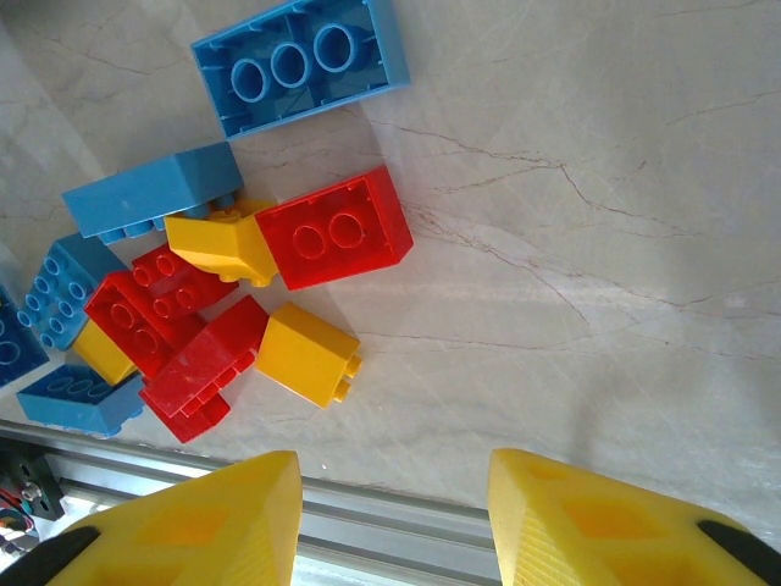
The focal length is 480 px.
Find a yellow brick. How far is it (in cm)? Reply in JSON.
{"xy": [308, 354], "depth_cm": 20.3}
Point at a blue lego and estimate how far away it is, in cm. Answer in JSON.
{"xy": [308, 57], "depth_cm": 14.4}
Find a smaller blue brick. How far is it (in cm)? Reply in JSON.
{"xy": [71, 397], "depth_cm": 26.1}
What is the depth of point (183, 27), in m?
0.177
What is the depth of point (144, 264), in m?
0.202
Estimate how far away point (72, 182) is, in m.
0.228
